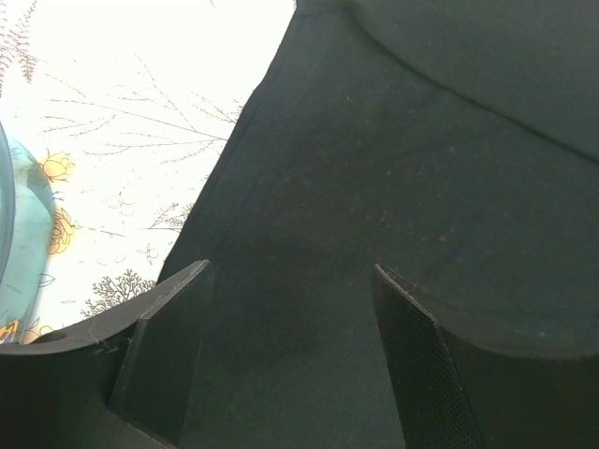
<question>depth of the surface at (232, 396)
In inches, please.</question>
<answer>8.9</answer>
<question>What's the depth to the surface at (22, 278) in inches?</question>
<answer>7.5</answer>
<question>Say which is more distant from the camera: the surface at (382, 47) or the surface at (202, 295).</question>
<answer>surface at (382, 47)</answer>
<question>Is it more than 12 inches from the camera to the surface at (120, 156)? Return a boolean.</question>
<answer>false</answer>
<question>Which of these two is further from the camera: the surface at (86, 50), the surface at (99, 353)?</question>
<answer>surface at (86, 50)</answer>
